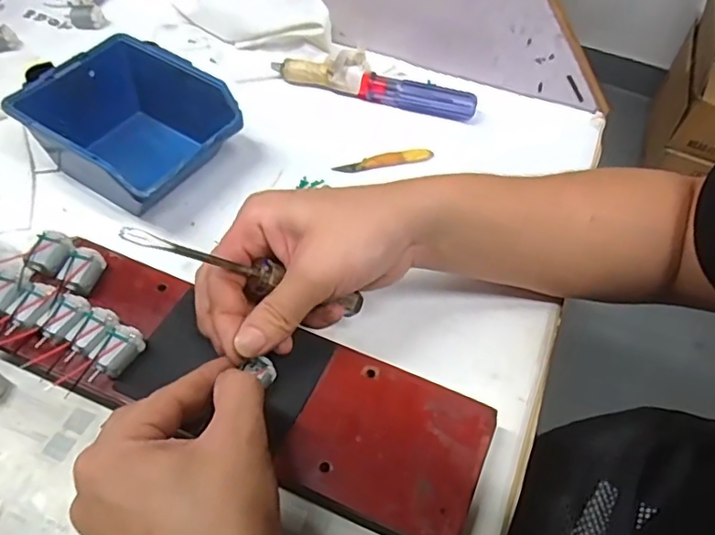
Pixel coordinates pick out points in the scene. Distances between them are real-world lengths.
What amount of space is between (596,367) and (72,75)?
46.42 inches

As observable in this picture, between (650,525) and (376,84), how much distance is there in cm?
39.8

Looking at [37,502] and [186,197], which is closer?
[37,502]

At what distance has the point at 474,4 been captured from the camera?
48.9cm

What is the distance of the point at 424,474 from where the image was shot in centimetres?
28.5

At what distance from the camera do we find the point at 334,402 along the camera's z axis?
0.306m

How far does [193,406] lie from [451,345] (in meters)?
0.173

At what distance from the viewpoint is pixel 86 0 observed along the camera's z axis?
57.1 centimetres

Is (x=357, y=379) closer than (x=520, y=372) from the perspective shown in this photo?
Yes

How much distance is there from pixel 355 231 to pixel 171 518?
0.502ft

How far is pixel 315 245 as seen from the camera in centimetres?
28.2

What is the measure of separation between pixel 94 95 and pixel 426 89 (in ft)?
0.858

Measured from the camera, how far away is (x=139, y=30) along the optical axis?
0.564m

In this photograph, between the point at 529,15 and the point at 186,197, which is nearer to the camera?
the point at 186,197

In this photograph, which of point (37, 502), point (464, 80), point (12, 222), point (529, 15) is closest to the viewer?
point (37, 502)

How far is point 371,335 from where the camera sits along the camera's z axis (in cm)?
36.7

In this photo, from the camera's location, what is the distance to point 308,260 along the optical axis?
281 mm

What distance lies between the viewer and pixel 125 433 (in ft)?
0.759

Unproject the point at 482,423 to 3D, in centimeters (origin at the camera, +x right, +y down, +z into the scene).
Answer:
(6.9, 8.7, 30.3)

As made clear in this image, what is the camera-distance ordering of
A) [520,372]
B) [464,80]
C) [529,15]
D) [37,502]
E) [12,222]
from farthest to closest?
[464,80], [529,15], [12,222], [520,372], [37,502]

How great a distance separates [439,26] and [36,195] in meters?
0.360

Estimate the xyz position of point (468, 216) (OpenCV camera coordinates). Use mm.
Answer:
(62, -28, 316)

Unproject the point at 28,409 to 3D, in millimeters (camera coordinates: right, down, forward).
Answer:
(-190, 83, 323)
